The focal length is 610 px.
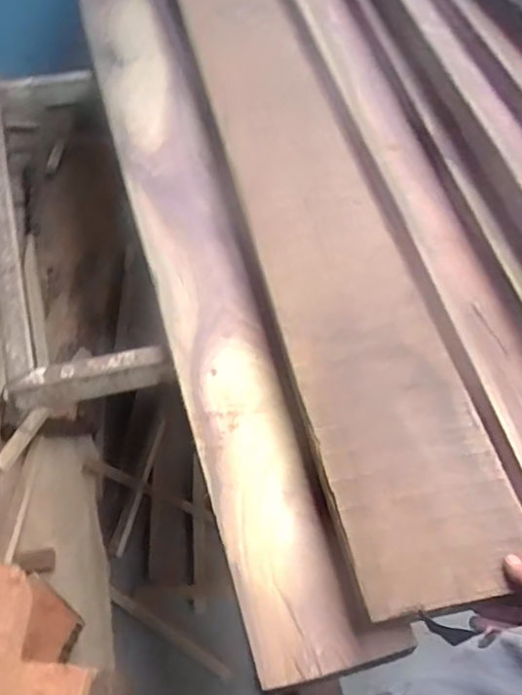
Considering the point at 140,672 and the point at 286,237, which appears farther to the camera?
the point at 140,672

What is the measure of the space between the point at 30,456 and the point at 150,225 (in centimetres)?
66.3

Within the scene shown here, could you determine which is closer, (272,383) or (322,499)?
(322,499)

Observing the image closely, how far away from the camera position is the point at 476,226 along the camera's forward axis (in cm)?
117.0

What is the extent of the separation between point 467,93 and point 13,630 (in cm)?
122.8

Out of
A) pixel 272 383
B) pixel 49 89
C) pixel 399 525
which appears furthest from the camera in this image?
pixel 49 89

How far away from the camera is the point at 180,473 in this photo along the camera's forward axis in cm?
157.0

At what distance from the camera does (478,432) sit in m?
0.847

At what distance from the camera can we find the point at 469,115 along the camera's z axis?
1.188 meters

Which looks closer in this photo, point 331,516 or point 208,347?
point 331,516

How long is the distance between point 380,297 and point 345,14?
3.038 ft

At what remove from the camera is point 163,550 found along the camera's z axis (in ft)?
4.928

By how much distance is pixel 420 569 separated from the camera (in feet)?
2.365

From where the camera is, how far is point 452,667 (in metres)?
0.407

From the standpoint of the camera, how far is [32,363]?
3.439 feet

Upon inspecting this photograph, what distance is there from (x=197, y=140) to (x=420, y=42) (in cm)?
49.9

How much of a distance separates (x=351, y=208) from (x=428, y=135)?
0.701 ft

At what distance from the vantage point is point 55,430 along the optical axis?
1527 millimetres

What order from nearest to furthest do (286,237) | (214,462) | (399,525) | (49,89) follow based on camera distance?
1. (399,525)
2. (214,462)
3. (286,237)
4. (49,89)

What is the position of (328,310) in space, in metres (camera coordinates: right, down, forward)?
(0.108, -0.056, 1.005)

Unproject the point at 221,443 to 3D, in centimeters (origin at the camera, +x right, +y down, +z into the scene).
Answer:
(-6.0, 14.6, 91.5)

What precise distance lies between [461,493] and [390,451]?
0.105 metres

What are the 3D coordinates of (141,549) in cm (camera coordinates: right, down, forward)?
(-30.4, 51.6, 150.7)
